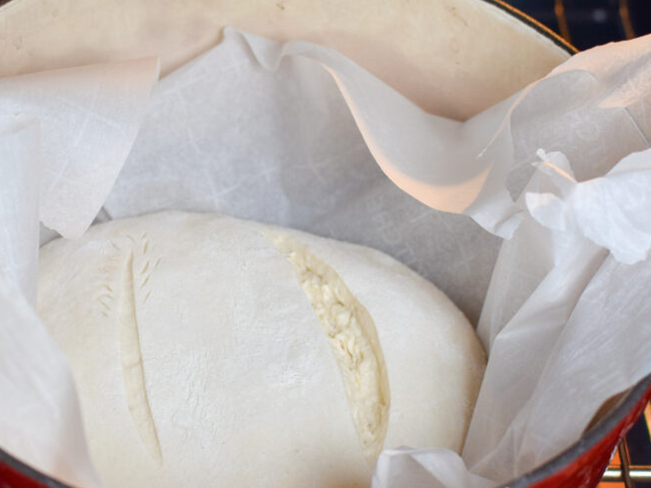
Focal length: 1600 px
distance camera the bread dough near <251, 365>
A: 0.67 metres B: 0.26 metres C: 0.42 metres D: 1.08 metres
A: 0.67 metres
